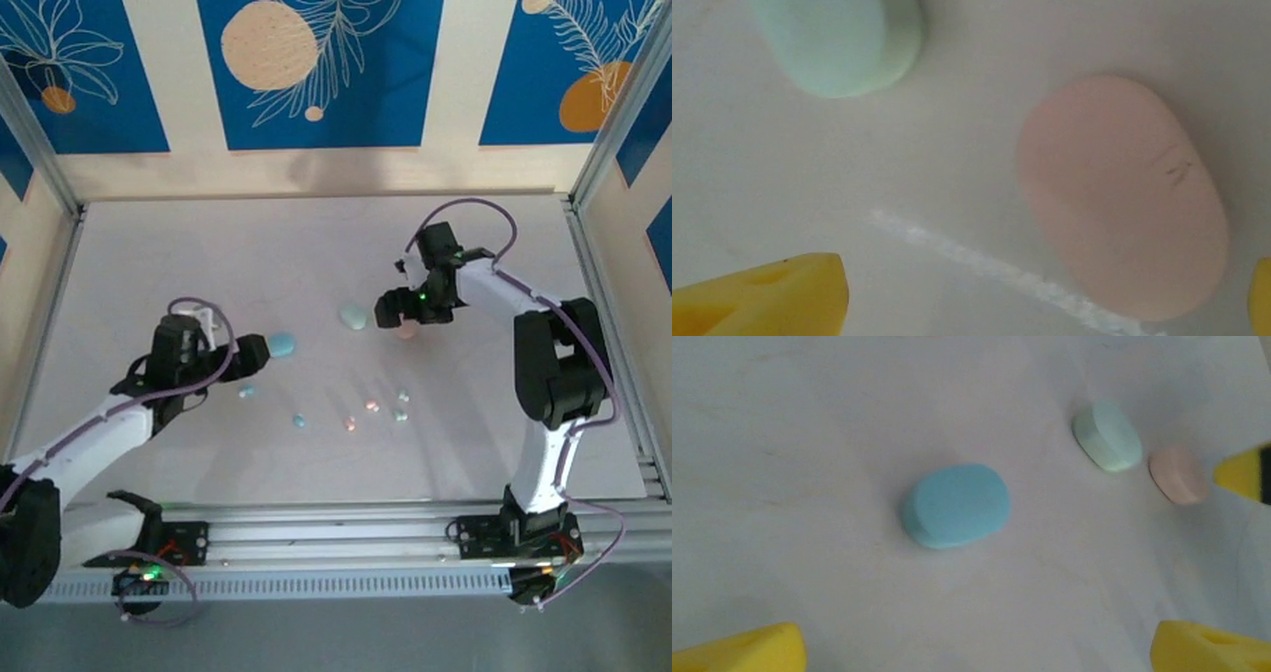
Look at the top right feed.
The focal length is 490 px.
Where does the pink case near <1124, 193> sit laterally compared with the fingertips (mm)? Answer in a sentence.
The lateral offset of the pink case near <1124, 193> from the gripper fingertips is 17 millimeters right.
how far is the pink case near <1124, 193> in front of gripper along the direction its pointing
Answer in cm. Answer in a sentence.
In the pointing direction, the distance still to close between the jaws and the pink case near <1124, 193> is 2.1 centimeters.
